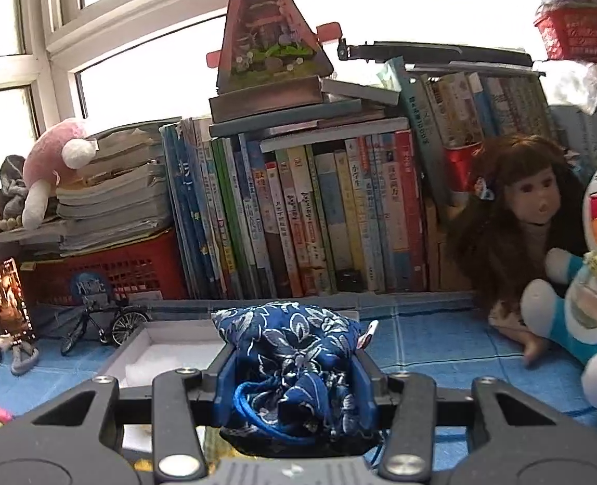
Which is nearer to the camera, would you say: the blue floral drawstring pouch at (289, 345) or the point at (135, 318)? The blue floral drawstring pouch at (289, 345)
Which is nearer to the camera, would you say: the point at (567, 477) or the point at (161, 302)? The point at (567, 477)
Which is nearer to the camera, would you say: the point at (483, 183) or the point at (169, 457)? The point at (169, 457)
Using depth, how far is the point at (592, 51) from the point at (169, 457)? About 0.661 m
Does the gap between the lens and the point at (548, 28) exceed 0.27 m? True or false? True
What's the range from the camera to the point at (592, 51)? About 0.400 m
